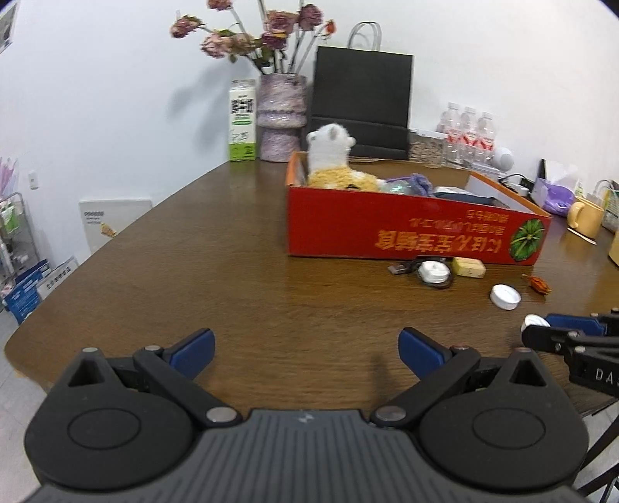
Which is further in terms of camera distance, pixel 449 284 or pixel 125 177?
pixel 125 177

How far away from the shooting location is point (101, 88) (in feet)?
2.406

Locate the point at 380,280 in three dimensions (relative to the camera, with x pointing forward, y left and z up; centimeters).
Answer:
(26.0, -6.7, -2.0)

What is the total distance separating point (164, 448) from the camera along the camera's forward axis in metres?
0.043

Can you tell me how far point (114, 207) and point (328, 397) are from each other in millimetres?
1153

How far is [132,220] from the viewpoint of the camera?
0.975m

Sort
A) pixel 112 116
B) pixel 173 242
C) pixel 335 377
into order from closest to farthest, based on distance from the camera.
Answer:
pixel 335 377 < pixel 173 242 < pixel 112 116

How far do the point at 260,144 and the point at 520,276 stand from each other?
27.90 inches

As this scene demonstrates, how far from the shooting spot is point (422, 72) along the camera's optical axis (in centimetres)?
67.3

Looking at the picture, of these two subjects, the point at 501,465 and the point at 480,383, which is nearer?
the point at 501,465

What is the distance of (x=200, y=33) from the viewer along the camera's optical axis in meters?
0.655

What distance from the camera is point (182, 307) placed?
0.214 meters

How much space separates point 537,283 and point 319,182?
0.311 m

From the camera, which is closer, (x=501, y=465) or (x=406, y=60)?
(x=501, y=465)

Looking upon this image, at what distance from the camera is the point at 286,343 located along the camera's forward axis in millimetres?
189

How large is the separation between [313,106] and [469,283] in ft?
1.965

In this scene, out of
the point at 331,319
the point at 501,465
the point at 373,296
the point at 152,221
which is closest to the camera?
the point at 501,465

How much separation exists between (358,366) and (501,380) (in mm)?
114

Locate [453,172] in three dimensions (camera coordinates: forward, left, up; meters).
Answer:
(0.462, -0.265, 0.157)

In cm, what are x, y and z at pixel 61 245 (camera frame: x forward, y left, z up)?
(107.9, 125.3, 7.0)

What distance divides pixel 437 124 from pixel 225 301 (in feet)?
2.685

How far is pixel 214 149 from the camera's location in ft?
2.763

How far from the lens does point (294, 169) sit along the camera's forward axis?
1.077 ft
